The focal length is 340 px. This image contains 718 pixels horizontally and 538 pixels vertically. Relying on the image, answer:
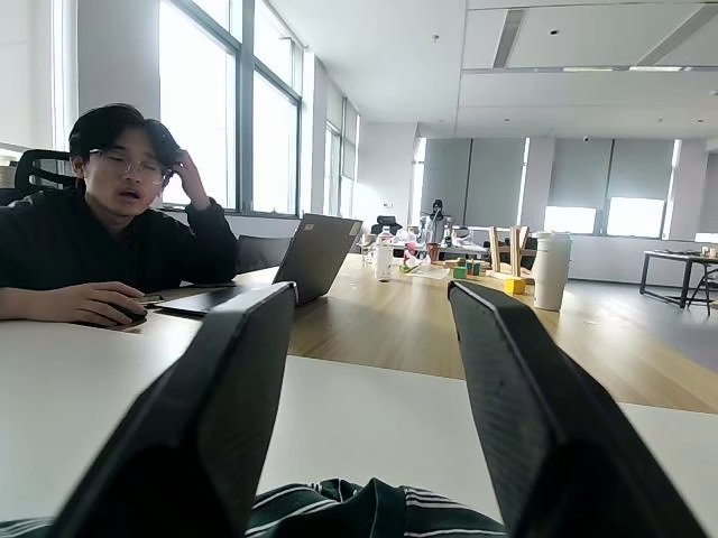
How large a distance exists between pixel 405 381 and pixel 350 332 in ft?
0.771

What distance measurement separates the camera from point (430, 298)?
103.5 cm

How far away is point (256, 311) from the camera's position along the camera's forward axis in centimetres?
7.4

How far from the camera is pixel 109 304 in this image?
57.5 cm

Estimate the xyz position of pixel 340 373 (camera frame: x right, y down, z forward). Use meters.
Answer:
(-0.028, 0.113, 0.422)

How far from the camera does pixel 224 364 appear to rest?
61 mm

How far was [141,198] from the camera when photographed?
0.759 metres

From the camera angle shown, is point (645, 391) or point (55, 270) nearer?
point (645, 391)

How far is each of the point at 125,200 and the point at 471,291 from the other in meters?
0.876

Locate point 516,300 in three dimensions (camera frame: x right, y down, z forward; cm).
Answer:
(3.5, 0.4, 7.7)

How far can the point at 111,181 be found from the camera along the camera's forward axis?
0.723m

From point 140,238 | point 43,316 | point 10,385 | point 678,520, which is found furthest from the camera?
point 140,238

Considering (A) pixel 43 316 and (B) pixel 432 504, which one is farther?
(A) pixel 43 316

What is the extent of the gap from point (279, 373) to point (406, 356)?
0.431 metres

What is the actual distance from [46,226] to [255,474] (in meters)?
0.883

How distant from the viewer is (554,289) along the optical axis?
3.149ft

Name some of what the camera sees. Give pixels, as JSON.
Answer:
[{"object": "striped cloth", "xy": [369, 512]}]

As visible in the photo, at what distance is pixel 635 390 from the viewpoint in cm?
43.8
